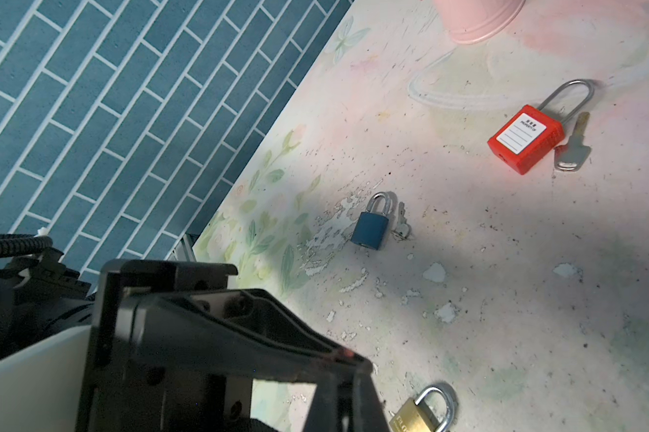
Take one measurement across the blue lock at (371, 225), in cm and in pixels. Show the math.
Real size ≈ 6.7 cm
Edge pixels: (363, 246), (385, 192)
Apparent size = √((385 − 363)² + (246 − 192)²) = 58 px
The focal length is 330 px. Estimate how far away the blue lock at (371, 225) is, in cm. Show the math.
Distance from the camera = focal length × real size / apparent size = 330 × 6.7 / 58 = 38.1 cm
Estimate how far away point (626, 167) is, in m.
0.242
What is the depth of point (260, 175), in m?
0.614
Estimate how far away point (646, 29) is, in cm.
27.6
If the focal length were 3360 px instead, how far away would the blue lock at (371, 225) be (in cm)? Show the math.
Distance from the camera = focal length × real size / apparent size = 3360 × 6.7 / 58 = 388.1 cm
